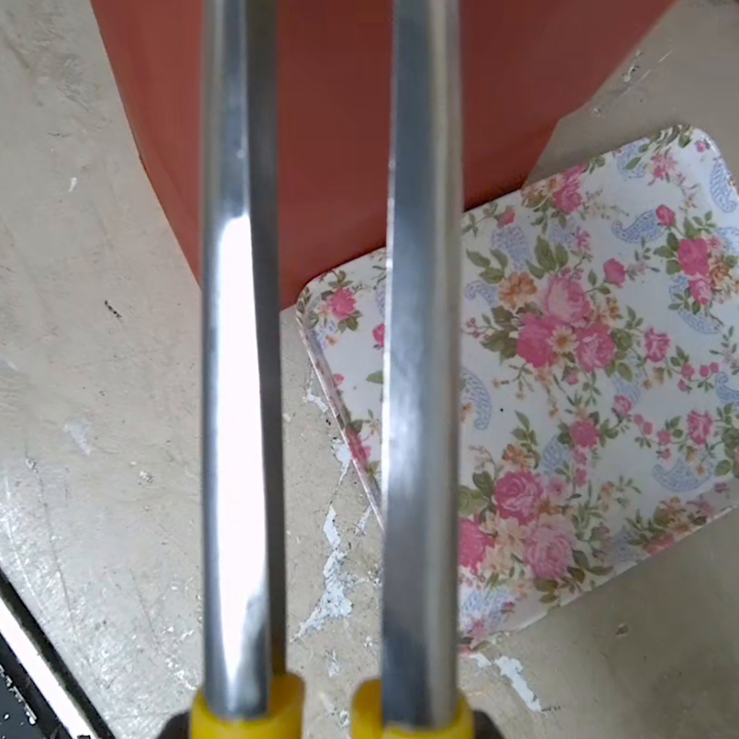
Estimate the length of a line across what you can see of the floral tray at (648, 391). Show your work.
Real size ~ 21.5 cm
Opposite edges: (493, 202), (665, 546)
Apparent size = sqrt((665 - 493)**2 + (546 - 202)**2) = 385 px
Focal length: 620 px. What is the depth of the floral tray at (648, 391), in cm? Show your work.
Distance = focal length * real size / apparent size = 620 * 21.5 / 385 = 34.6 cm
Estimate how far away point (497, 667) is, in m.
0.347
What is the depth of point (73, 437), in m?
0.338
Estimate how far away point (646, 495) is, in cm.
37.1
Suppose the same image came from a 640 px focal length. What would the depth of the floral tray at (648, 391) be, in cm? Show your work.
Distance = focal length * real size / apparent size = 640 * 21.5 / 385 = 35.7 cm
